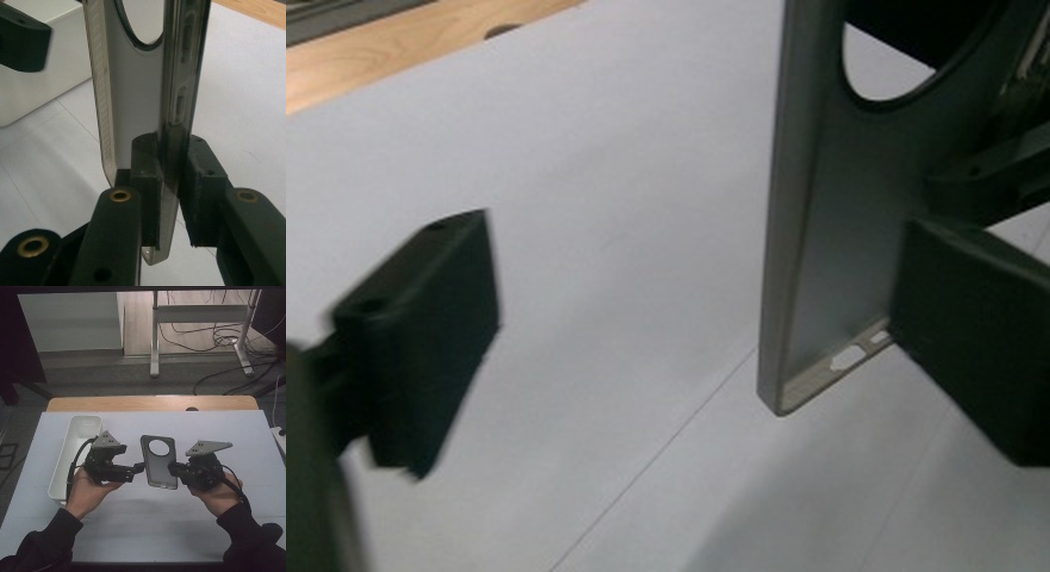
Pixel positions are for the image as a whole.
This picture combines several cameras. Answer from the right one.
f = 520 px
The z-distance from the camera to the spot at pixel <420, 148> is 309 mm.
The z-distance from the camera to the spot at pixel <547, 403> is 231 mm.
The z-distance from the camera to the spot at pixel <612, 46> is 406 mm.
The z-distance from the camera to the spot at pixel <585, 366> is 244 mm.
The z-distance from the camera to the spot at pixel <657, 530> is 208 mm.
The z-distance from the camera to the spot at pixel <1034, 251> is 342 mm.
